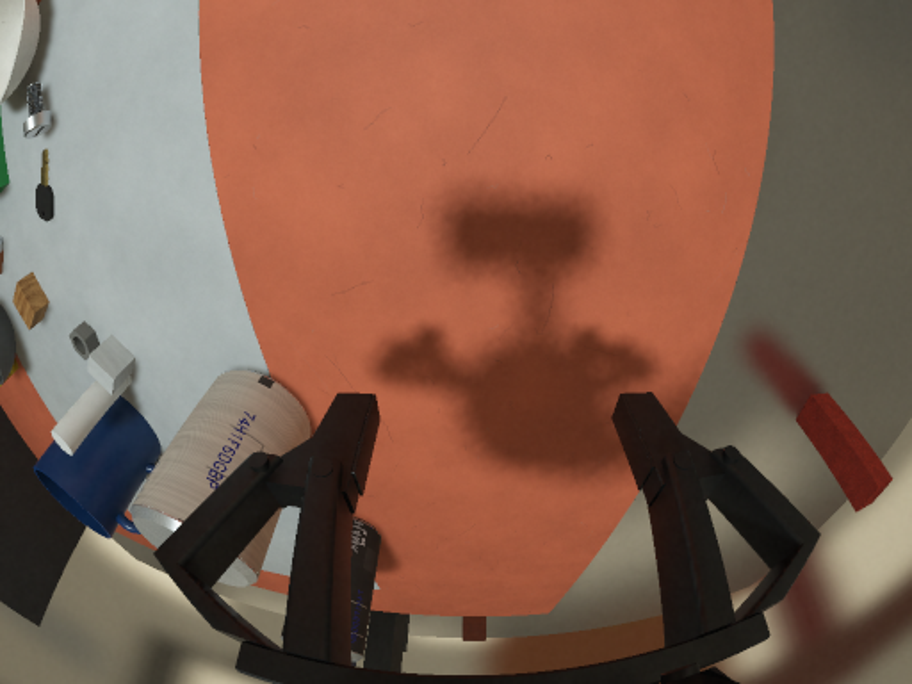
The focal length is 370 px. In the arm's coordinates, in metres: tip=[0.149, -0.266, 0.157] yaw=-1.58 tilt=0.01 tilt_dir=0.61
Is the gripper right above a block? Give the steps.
Block: at (111, 364)
Spot straight below the gripper: (485, 275)
Offset right in the picture ≈ -0.257 m
Offset up in the picture ≈ -0.043 m
Picture right, in the arm's axes = (cos(yaw), sin(yaw)) = (cos(-1.58), sin(-1.58)) = (-0.009, -1.000)
Picture up, in the arm's axes = (-sin(yaw), cos(yaw)) = (1.000, -0.009)
Move = offset right × picture right + offset up × picture up = -0.257 × (-0.009, -1.000) + (-0.043) × (1.000, -0.009) = (-0.041, 0.257) m
Target = tip + move = (0.149, -0.266) + (-0.041, 0.257) = (0.108, -0.009) m
Distance to move = √((-0.041)² + 0.257²) = 0.260 m
Lined up (within 0.02 m)? 0.260 ≥ 0.02, so no
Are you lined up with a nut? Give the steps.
Nut: at (88, 339)
Spot straight below the gripper: (485, 275)
Offset right in the picture ≈ -0.293 m
Offset up in the picture ≈ -0.029 m
Picture right, in the arm's axes = (cos(yaw), sin(yaw)) = (cos(-1.58), sin(-1.58)) = (-0.009, -1.000)
Picture up, in the arm's axes = (-sin(yaw), cos(yaw)) = (1.000, -0.009)
Move = offset right × picture right + offset up × picture up = -0.293 × (-0.009, -1.000) + (-0.029) × (1.000, -0.009) = (-0.026, 0.293) m
Target = tip + move = (0.149, -0.266) + (-0.026, 0.293) = (0.123, 0.027) m
Distance to move = √((-0.026)² + 0.293²) = 0.294 m
Lined up (within 0.02 m)? 0.294 ≥ 0.02, so no
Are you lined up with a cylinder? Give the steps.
Cylinder: at (84, 415)
Spot straight below the gripper: (485, 275)
Offset right in the picture ≈ -0.271 m
Offset up in the picture ≈ -0.063 m
Picture right, in the arm's axes = (cos(yaw), sin(yaw)) = (cos(-1.58), sin(-1.58)) = (-0.009, -1.000)
Picture up, in the arm's axes = (-sin(yaw), cos(yaw)) = (1.000, -0.009)
Move = offset right × picture right + offset up × picture up = -0.271 × (-0.009, -1.000) + (-0.063) × (1.000, -0.009) = (-0.061, 0.272) m
Target = tip + move = (0.149, -0.266) + (-0.061, 0.272) = (0.088, 0.006) m
Distance to move = √((-0.061)² + 0.272²) = 0.279 m
Lined up (within 0.02 m)? 0.279 ≥ 0.02, so no
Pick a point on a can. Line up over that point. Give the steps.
Can: at (214, 451)
Spot straight below the gripper: (485, 275)
Offset right in the picture ≈ -0.127 m
Offset up in the picture ≈ -0.056 m
Picture right, in the arm's axes = (cos(yaw), sin(yaw)) = (cos(-1.58), sin(-1.58)) = (-0.009, -1.000)
Picture up, in the arm's axes = (-sin(yaw), cos(yaw)) = (1.000, -0.009)
Move = offset right × picture right + offset up × picture up = -0.127 × (-0.009, -1.000) + (-0.056) × (1.000, -0.009) = (-0.055, 0.128) m
Target = tip + move = (0.149, -0.266) + (-0.055, 0.128) = (0.094, -0.138) m
Distance to move = √((-0.055)² + 0.128²) = 0.139 m
Lined up before the move (within 0.02 m)? 0.139 ≥ 0.02, so no
